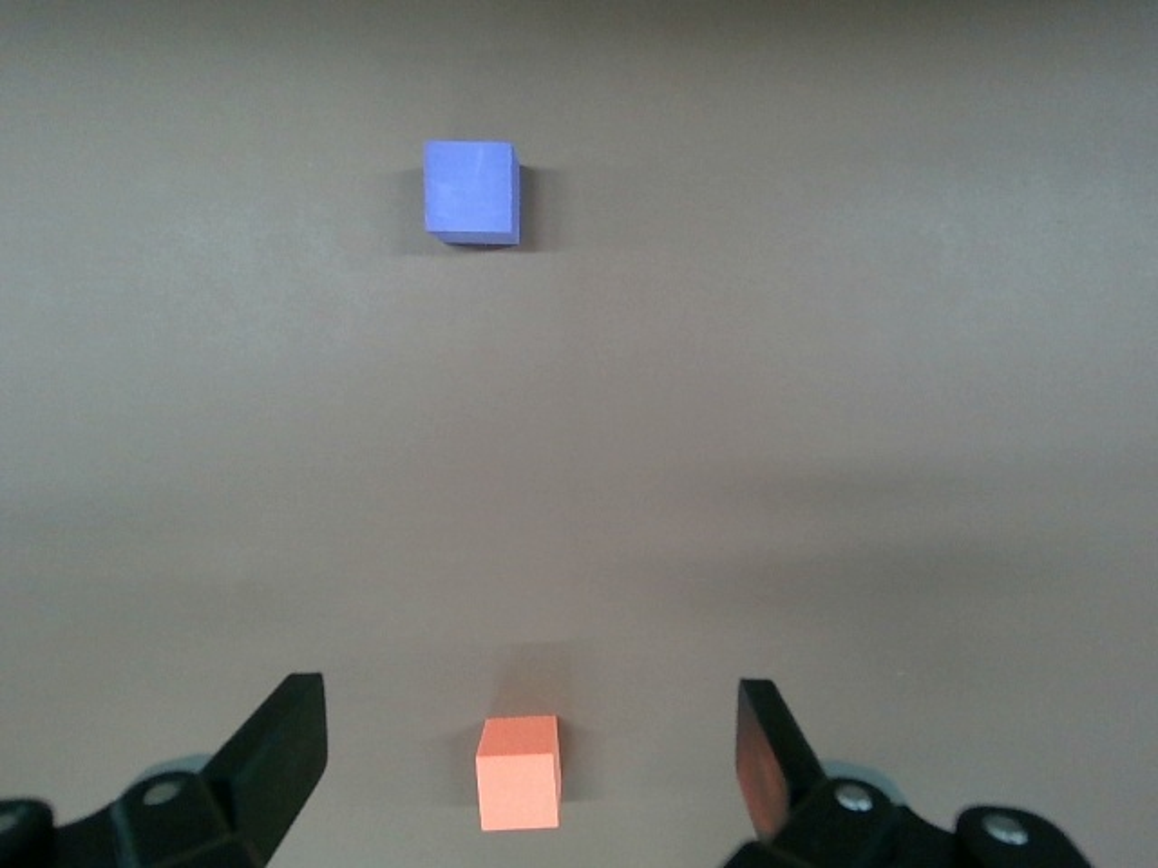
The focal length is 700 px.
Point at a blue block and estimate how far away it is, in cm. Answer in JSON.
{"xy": [473, 176], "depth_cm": 47.3}
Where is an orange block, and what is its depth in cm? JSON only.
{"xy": [516, 760], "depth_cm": 54.0}
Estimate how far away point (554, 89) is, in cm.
52.4
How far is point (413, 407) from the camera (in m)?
0.56
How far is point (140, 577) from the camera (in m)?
0.57
